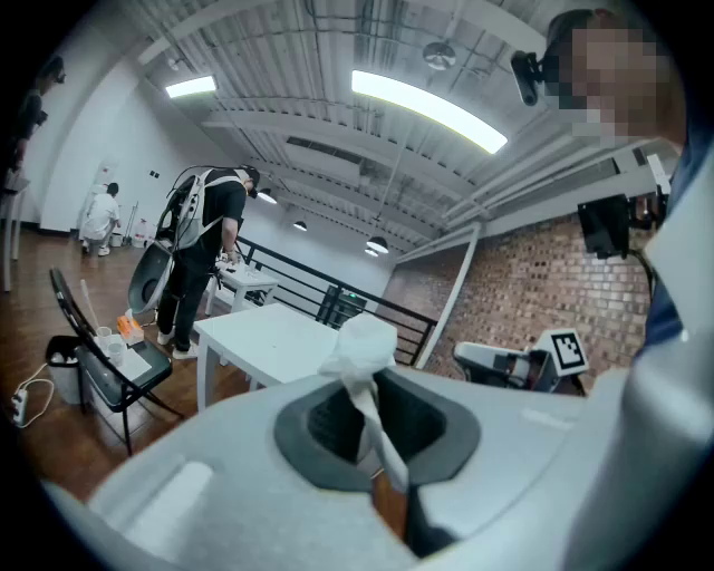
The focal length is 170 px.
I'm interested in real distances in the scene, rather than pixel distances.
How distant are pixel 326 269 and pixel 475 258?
3842 mm

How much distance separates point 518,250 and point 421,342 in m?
1.70

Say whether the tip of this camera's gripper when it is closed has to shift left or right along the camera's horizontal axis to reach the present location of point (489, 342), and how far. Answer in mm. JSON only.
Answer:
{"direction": "right", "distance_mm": 1206}

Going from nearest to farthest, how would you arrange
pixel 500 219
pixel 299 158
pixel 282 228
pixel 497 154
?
1. pixel 497 154
2. pixel 500 219
3. pixel 299 158
4. pixel 282 228

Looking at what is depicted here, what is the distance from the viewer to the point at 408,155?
1.81 m

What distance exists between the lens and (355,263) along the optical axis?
490.2 cm

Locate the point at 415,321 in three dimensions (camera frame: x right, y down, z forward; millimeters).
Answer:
(1015, 730, 3137)

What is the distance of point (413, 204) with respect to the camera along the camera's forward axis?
3007mm

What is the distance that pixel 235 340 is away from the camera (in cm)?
46.3

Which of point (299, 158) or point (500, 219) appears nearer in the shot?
point (500, 219)

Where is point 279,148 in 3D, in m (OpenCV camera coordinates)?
(-1.756, -2.849, 2.749)

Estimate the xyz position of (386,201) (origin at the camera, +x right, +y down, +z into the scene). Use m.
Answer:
(0.517, -1.836, 3.476)

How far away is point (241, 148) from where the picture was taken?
2873 mm

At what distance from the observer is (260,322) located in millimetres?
667

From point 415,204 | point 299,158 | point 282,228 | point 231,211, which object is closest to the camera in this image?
point 231,211

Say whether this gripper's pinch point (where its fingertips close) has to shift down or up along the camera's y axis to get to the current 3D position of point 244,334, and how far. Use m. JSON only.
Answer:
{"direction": "down", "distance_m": 0.129}

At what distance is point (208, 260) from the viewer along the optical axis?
2.929 feet

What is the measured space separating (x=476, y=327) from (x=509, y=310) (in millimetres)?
421

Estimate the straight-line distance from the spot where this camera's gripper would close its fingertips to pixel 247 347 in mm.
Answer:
545

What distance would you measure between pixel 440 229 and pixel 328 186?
2757 mm

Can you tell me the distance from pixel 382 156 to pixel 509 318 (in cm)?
229.6

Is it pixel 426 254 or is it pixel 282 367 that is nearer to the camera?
pixel 282 367

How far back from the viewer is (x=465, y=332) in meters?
1.74

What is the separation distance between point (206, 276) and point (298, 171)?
3731 millimetres

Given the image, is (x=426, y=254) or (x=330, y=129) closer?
(x=330, y=129)

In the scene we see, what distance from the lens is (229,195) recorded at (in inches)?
32.38

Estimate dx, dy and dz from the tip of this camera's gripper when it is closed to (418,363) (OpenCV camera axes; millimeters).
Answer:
(758, 1034, 2018)
